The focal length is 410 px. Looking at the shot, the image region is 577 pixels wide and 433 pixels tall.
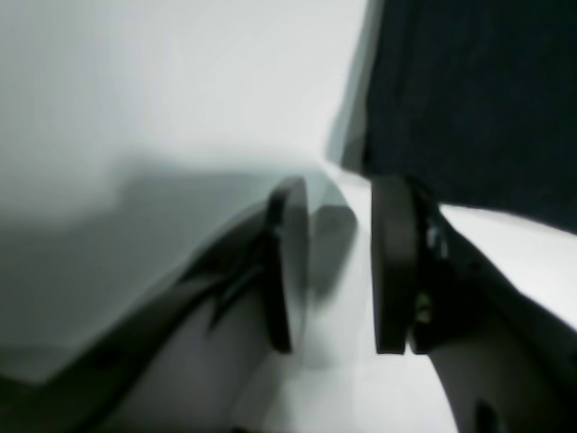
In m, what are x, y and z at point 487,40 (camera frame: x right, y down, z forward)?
(0.069, -0.061, 0.134)

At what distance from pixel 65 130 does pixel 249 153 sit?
0.052m

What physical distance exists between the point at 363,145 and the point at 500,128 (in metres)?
0.049

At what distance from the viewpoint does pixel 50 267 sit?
12.1cm

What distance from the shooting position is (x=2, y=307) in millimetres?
119

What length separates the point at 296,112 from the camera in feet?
0.421

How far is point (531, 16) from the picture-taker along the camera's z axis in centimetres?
13.6

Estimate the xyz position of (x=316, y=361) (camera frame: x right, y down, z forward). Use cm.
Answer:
(0.8, 4.2, 12.0)

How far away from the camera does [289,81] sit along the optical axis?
0.426 feet

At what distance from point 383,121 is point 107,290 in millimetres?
94

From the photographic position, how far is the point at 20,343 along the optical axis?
118 millimetres

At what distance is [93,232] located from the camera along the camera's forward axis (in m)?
0.122

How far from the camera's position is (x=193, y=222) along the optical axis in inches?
4.84

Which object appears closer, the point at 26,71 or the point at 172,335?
the point at 172,335

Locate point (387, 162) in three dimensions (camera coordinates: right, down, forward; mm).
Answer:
(31, -17, 126)

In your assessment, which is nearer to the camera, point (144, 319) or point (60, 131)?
point (144, 319)

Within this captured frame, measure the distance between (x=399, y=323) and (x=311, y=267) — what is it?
4.2 cm

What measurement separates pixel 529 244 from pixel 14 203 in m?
0.155

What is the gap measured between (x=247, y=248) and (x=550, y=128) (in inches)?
4.59

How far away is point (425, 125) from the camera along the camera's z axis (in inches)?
5.08
